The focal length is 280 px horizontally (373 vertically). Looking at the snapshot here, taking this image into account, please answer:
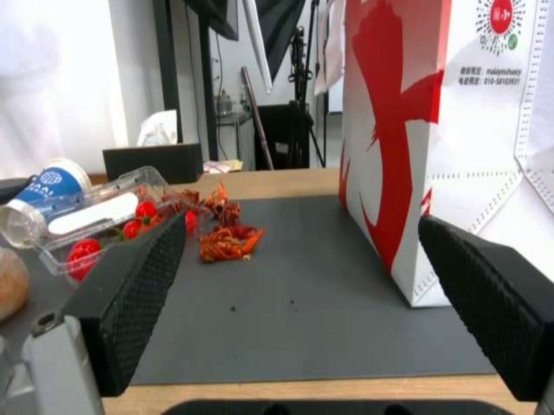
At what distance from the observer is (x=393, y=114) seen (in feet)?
0.929

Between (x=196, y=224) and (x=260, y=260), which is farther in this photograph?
(x=196, y=224)

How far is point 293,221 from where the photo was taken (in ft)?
1.536

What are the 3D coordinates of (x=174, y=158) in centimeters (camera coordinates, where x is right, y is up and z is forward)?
(-26.9, 9.7, 71.8)

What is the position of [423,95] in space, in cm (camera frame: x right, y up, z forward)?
(12.4, 7.1, 23.4)

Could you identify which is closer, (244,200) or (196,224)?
(196,224)

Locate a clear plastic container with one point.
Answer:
(109, 213)

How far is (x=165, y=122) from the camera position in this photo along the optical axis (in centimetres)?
74.4

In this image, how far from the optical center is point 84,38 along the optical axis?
736mm

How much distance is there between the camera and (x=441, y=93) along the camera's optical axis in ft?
0.723

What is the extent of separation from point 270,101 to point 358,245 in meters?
2.485

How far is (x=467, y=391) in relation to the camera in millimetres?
196

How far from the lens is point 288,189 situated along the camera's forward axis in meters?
0.630

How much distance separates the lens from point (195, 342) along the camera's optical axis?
0.811 feet

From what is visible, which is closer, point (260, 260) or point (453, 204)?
point (453, 204)

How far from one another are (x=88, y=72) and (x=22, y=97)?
0.250 m

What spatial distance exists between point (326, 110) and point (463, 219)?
2401 mm

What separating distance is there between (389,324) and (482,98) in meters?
0.164
